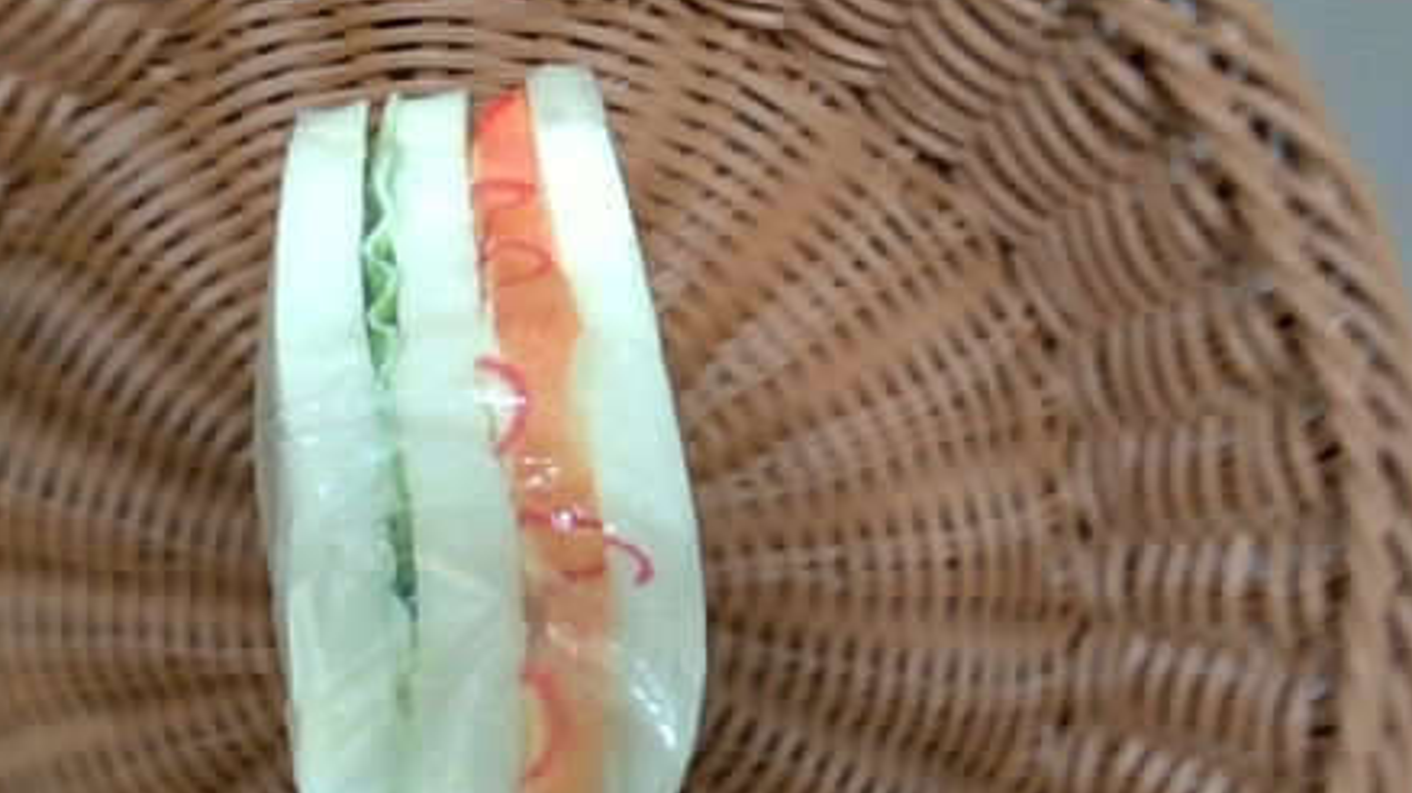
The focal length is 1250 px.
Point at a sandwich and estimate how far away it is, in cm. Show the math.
Pixel: (475, 633)
Edges: (286, 660), (704, 627)
Span in the image = sqrt((704 - 286)^2 + (660 - 627)^2) = 419 px
Real span ≈ 4.7 cm
Distance from the camera = focal length * real span / span in the image = 1250 * 4.7 / 419 = 14.0 cm
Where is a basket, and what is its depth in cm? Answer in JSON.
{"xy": [1097, 472], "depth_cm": 21.6}
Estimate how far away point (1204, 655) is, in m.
0.202
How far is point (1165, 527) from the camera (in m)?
0.206
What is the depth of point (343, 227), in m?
0.160
